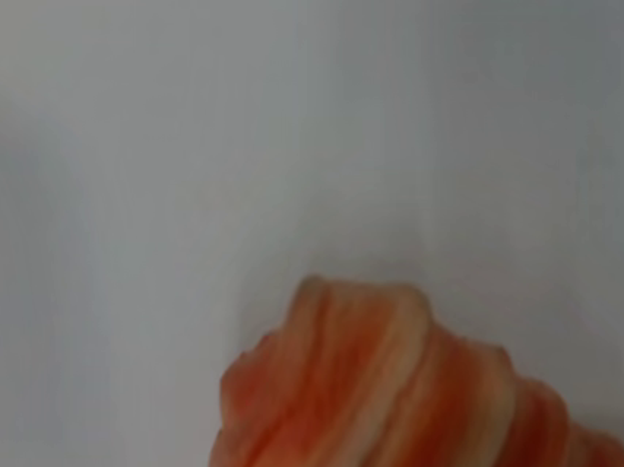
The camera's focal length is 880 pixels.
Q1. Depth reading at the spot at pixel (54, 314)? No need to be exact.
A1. 19 cm.

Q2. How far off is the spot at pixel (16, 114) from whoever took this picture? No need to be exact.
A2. 20 cm.

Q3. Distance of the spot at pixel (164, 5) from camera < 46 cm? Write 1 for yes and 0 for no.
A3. 1

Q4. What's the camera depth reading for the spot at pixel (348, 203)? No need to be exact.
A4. 20 cm.

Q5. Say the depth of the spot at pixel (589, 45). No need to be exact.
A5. 22 cm.

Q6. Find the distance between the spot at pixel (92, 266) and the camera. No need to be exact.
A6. 19 cm.

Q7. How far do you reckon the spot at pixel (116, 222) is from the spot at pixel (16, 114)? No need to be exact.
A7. 3 cm.

